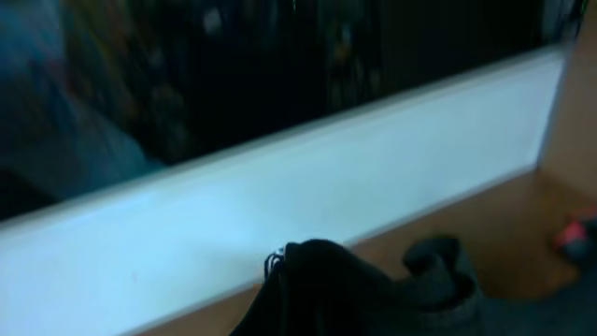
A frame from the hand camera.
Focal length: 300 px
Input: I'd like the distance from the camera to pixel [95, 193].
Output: 64.0 centimetres from the camera.
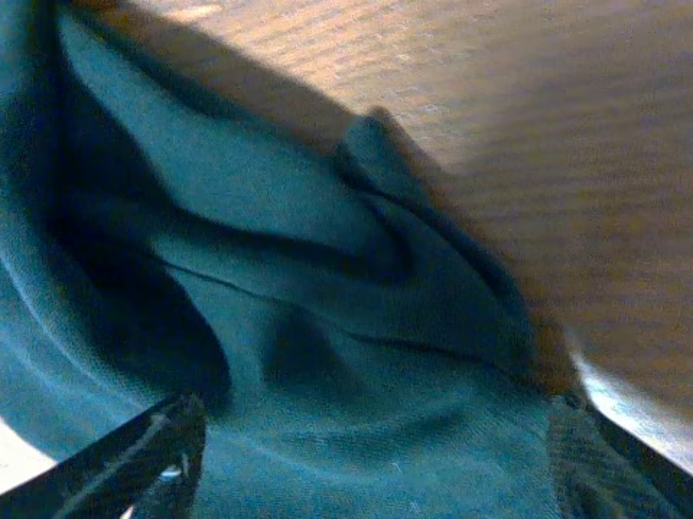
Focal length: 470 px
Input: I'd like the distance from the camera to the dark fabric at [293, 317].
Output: 12.4 centimetres from the camera.
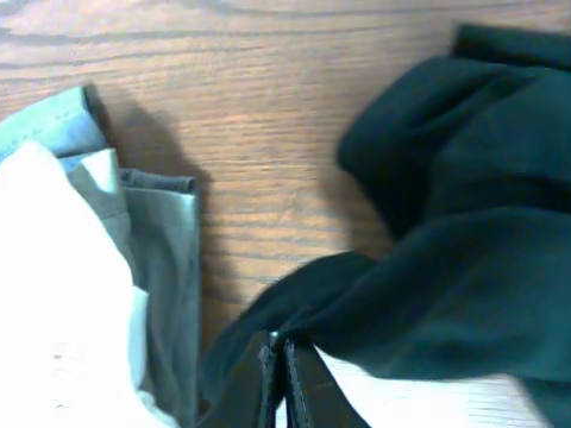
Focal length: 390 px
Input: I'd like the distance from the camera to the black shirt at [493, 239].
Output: 22.0 centimetres from the camera.
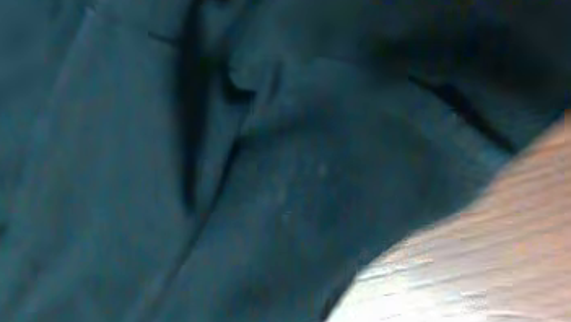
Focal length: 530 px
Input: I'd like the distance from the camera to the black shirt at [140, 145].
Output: 21.4 centimetres from the camera.
